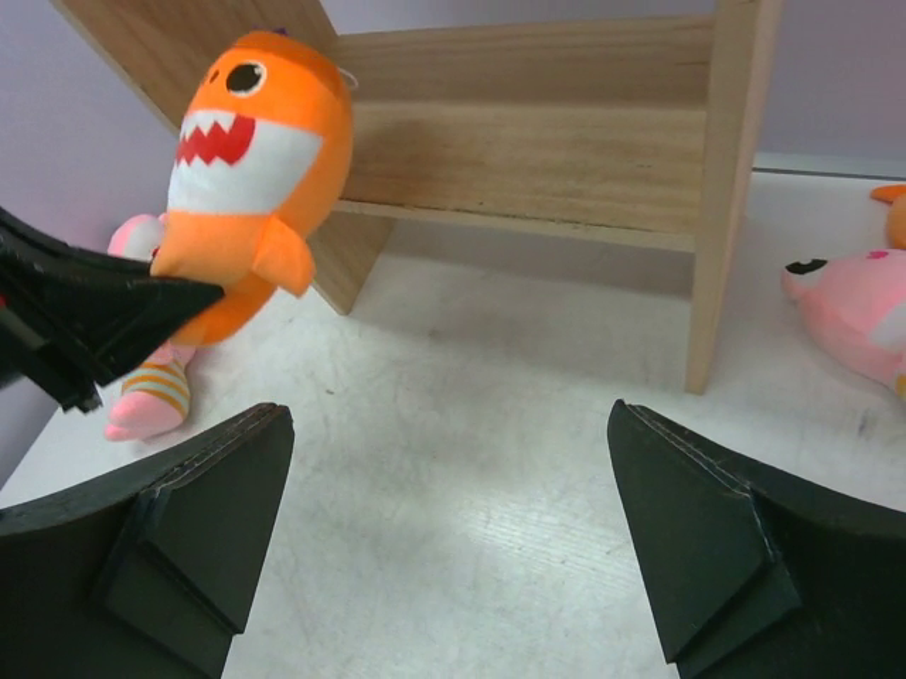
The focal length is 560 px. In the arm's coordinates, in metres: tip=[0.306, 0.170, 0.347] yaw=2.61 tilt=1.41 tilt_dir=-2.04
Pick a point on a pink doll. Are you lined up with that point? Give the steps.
Pink doll: at (857, 306)
Spot straight below the gripper: (593, 574)
Offset right in the image ≈ 0.214 m
Offset up in the image ≈ 0.159 m
Image right, in the arm's axes = (cos(yaw), sin(yaw)) = (cos(2.61), sin(2.61)) = (-0.862, 0.507)
Image up, in the arm's axes = (-sin(yaw), cos(yaw)) = (-0.507, -0.862)
Move = offset right × image right + offset up × image up = 0.214 × (-0.862, 0.507) + 0.159 × (-0.507, -0.862) = (-0.265, -0.029) m
Target = tip + move = (0.306, 0.170) + (-0.265, -0.029) = (0.041, 0.141) m
Length of the move = √((-0.265)² + (-0.029)²) = 0.267 m
Lined up (within 0.02 m)? 0.267 ≥ 0.02, so no
